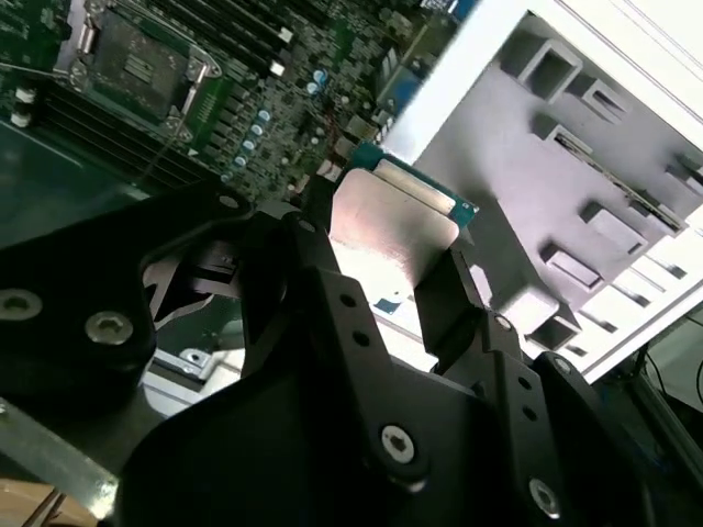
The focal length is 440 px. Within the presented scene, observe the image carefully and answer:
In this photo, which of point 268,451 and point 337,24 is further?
point 337,24

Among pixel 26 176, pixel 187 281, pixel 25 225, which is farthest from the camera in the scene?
pixel 26 176

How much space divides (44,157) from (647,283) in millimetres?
528

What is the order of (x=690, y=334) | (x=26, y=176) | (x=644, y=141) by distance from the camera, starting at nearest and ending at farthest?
(x=26, y=176) → (x=644, y=141) → (x=690, y=334)

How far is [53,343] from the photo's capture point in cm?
6.0

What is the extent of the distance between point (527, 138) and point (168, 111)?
27.4cm

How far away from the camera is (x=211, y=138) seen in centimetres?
32.7

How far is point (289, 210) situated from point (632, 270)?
1.279ft

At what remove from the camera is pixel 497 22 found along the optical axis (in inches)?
6.04

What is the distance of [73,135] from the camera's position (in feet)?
1.099

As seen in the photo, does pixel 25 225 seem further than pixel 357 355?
Yes

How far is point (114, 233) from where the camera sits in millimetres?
84

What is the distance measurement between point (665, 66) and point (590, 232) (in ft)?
0.437

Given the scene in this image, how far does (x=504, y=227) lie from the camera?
0.315 m

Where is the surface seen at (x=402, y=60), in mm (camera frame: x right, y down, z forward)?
(24, -92, 200)

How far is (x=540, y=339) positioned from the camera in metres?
0.404

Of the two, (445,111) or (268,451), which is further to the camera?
(445,111)

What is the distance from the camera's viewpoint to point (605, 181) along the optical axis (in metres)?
0.350

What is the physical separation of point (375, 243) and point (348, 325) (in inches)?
2.75

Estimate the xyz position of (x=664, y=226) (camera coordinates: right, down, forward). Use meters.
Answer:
(0.250, -0.027, 0.343)

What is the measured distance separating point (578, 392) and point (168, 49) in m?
0.321

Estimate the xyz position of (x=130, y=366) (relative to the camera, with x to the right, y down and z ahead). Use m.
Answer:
(-0.032, 0.016, 0.064)

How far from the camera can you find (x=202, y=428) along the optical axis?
6.2cm
